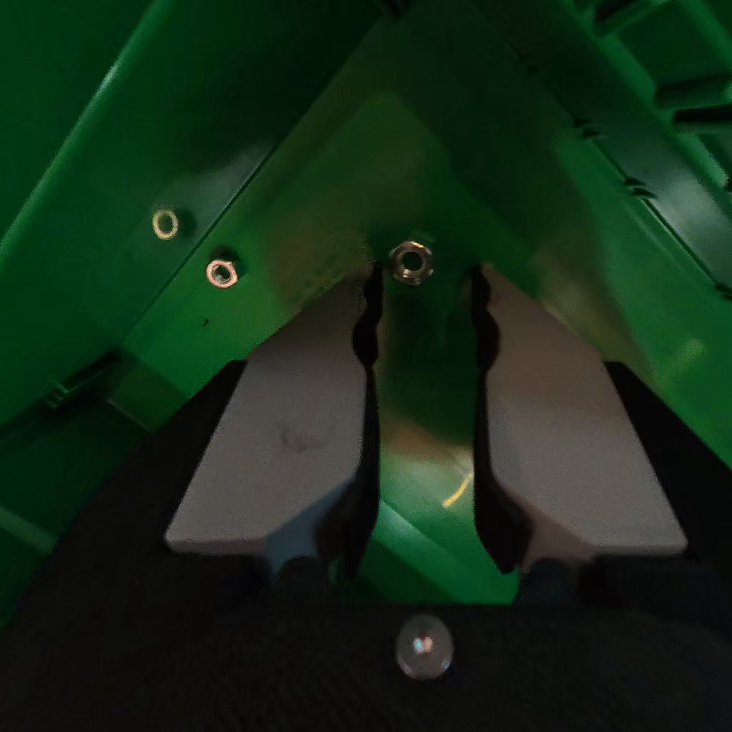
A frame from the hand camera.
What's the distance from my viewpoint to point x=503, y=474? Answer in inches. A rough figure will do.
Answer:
Point x=503, y=474 appears at a camera distance of 3 inches.
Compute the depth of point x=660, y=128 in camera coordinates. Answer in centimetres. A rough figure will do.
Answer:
From the lens, point x=660, y=128 is about 8 centimetres away.
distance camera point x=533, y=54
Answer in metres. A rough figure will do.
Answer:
From where the picture was taken, point x=533, y=54 is about 0.11 metres away.
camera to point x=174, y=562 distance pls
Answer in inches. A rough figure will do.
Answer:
Point x=174, y=562 has a depth from the camera of 3 inches.
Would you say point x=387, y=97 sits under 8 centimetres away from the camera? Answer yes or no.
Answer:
No.
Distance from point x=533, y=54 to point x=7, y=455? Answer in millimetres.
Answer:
The actual distance between point x=7, y=455 and point x=533, y=54 is close to 191 millimetres.
